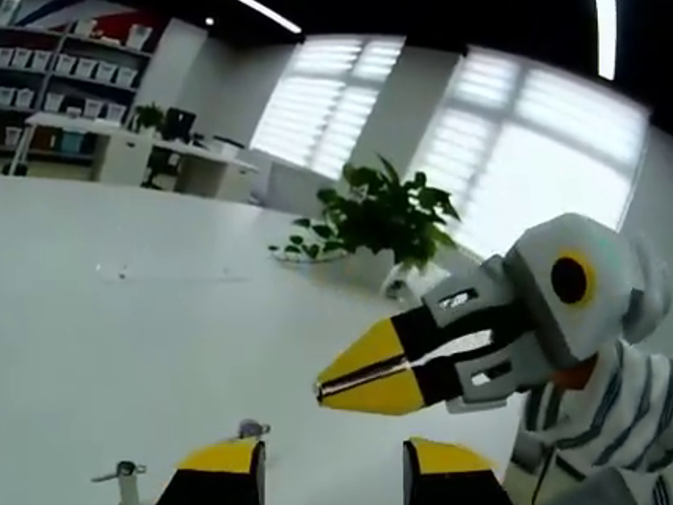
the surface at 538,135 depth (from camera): 2.117 metres
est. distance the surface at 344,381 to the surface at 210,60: 5.952 metres
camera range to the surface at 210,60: 4.623 metres
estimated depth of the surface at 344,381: 0.151 metres
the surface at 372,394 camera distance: 0.144 metres
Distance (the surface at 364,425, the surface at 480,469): 0.330 metres
